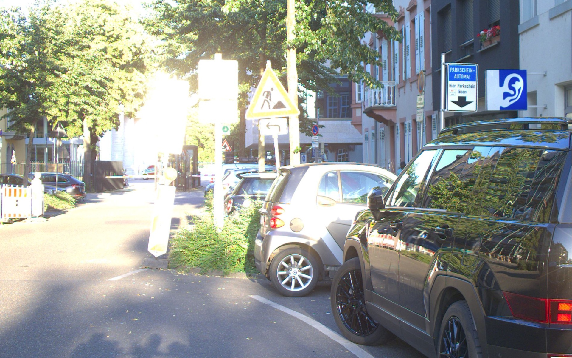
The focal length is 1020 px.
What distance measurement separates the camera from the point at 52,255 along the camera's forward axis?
1774 cm

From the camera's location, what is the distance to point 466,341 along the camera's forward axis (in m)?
5.62

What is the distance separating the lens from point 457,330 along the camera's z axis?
19.1 ft

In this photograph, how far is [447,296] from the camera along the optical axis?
606cm

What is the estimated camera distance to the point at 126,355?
26.7 feet

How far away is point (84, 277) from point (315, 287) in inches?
159

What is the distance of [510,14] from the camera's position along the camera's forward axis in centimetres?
2267

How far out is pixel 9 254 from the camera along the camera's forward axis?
18207 millimetres

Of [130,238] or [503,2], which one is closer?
[130,238]

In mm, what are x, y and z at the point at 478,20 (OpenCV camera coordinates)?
(5067, -3995, 26533)

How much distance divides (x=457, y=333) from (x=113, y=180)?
65998 mm

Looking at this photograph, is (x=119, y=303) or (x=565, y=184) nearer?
(x=565, y=184)

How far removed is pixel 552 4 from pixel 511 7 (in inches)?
88.0

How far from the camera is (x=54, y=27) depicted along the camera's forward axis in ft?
135

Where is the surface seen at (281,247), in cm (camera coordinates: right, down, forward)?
(-3, 82, 1168)

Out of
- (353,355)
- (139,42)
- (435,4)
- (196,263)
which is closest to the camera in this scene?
(353,355)

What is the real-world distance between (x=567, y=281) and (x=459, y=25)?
25.0 metres

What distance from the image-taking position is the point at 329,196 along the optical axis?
11755 millimetres

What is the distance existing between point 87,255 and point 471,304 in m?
12.9

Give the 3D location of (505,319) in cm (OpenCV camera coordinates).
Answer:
(110, 71, 508)

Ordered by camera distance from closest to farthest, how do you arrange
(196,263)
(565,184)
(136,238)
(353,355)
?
(565,184) < (353,355) < (196,263) < (136,238)

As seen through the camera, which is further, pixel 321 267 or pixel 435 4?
pixel 435 4

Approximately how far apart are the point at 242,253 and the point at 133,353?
6.47 meters
